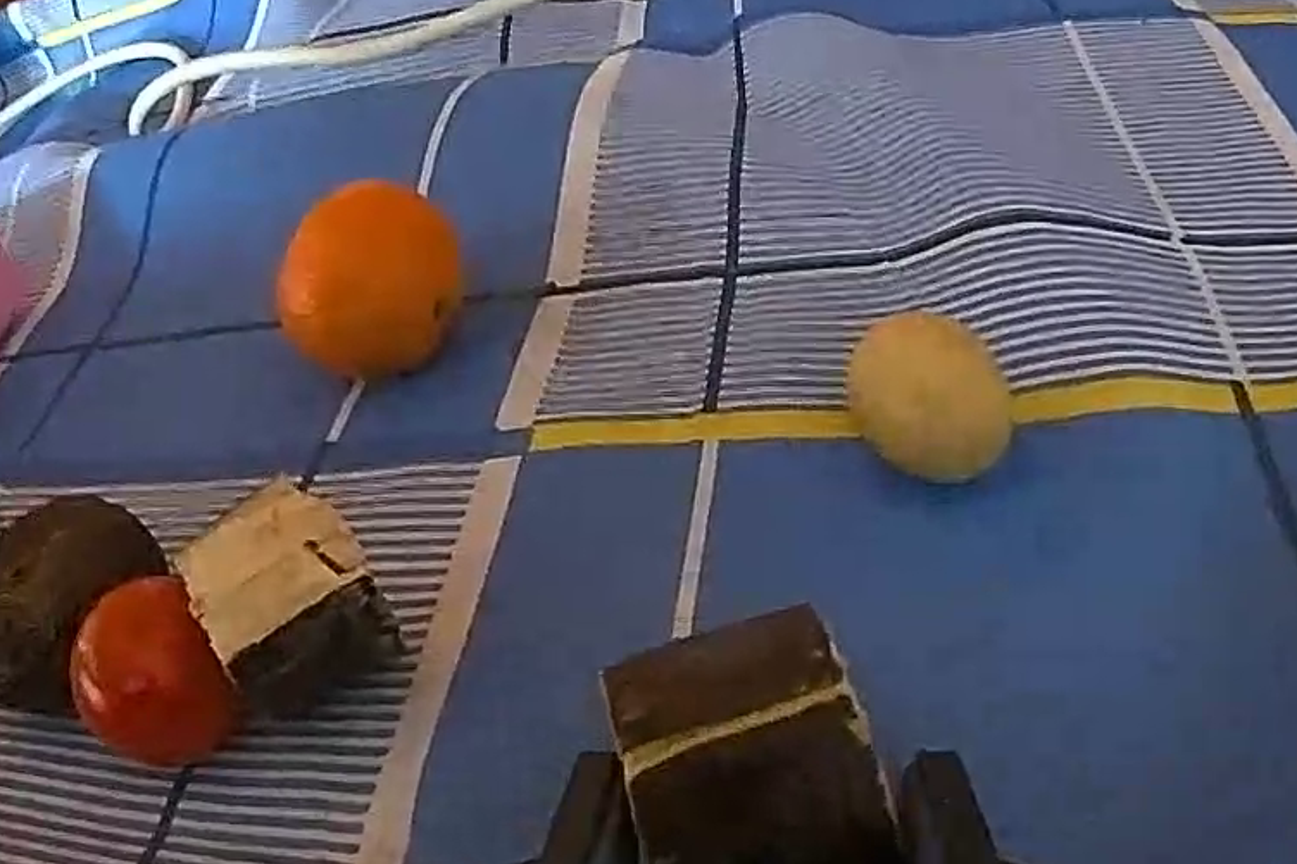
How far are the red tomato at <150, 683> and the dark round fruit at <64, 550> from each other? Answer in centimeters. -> 4.1 centimetres.
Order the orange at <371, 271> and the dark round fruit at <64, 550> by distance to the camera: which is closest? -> The dark round fruit.
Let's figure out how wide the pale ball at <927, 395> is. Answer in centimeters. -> 2.3 centimetres.
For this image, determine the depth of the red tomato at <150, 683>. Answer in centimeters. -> 13.3 centimetres.
